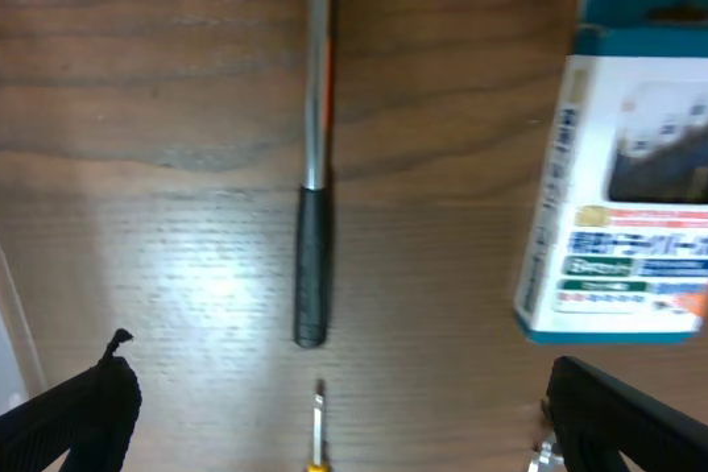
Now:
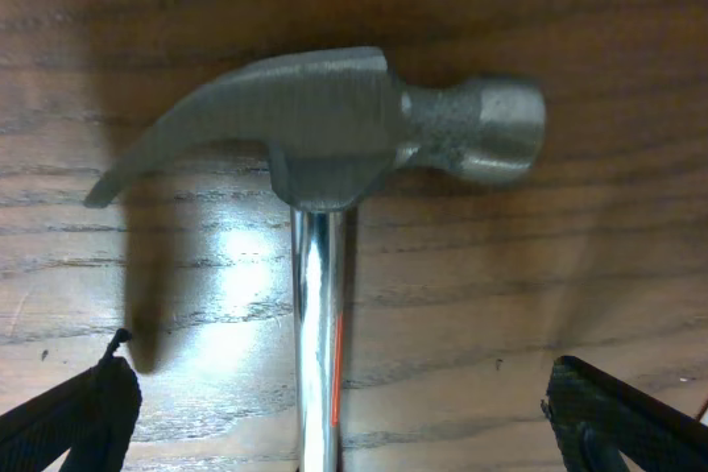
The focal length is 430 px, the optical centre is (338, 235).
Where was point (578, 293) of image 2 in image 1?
[461, 51]
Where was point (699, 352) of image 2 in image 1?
[538, 99]
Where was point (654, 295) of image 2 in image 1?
[504, 54]
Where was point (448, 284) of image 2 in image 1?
[388, 42]
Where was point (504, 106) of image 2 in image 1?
out of view
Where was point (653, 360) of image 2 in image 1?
[512, 105]
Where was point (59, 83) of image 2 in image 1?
out of view
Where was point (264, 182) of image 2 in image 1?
out of view
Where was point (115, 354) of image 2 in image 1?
on the gripper
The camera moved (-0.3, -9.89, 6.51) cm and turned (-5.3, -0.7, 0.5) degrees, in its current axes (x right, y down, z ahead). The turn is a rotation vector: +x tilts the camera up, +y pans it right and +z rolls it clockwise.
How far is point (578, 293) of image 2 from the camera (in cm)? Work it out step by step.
Same point in image 1: (461, 51)
Lens distortion: small
With the camera's turn undone = (461, 51) rotated by (5.3, 0.7, -0.5) degrees = (471, 0)
Shift in y = 0 − 293 = -293 px
Pixels from centre = 0 − 235 = -235 px
Depth = (focal length × move down − pixels from centre × move ahead) ÷ shift = (430 × (-9.89) − (-235) × 6.51) ÷ (-293) = (-4252.7 − (-1529.85)) ÷ (-293) = -2722.85 ÷ (-293) = 9.3 cm
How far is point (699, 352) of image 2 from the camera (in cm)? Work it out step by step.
Same point in image 1: (538, 99)
Lens distortion: small
With the camera's turn undone = (538, 99) rotated by (5.3, 0.7, -0.5) degrees = (550, 51)
Shift in y = 51 − 352 = -301 px
Pixels from centre = 51 − 235 = -184 px
Depth = (focal length × move down − pixels from centre × move ahead) ÷ shift = (430 × (-9.89) − (-184) × 6.51) ÷ (-301) = (-4252.7 − (-1197.84)) ÷ (-301) = -3054.86 ÷ (-301) = 10.1 cm
